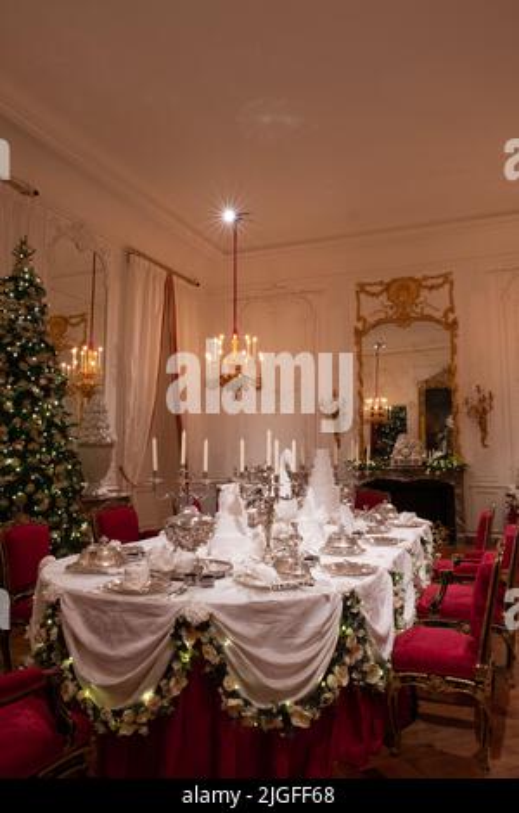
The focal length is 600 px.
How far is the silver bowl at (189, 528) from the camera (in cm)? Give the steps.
Endpoints: (198, 508), (174, 546)
True size ≈ 20.9 cm
Size in the image = √((198 - 174)² + (546 - 508)²) = 45 px
Depth = focal length × true size / size in the image = 600 × 20.9 / 45 = 278.7 cm
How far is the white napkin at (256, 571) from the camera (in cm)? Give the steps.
Endpoints: (233, 573), (278, 576)
True size ≈ 18.4 cm
Size in the image = √((278 - 233)² + (576 - 573)²) = 45 px
Depth = focal length × true size / size in the image = 600 × 18.4 / 45 = 245.3 cm
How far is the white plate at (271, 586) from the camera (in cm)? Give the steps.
Endpoints: (235, 581), (313, 585)
True size ≈ 31.5 cm
Size in the image = √((313 - 235)² + (585 - 581)²) = 78 px
Depth = focal length × true size / size in the image = 600 × 31.5 / 78 = 242.3 cm
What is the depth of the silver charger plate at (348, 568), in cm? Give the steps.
Endpoints: (321, 567), (376, 568)
True size ≈ 25.5 cm
Size in the image = √((376 - 321)² + (568 - 567)²) = 55 px
Depth = focal length × true size / size in the image = 600 × 25.5 / 55 = 278.2 cm
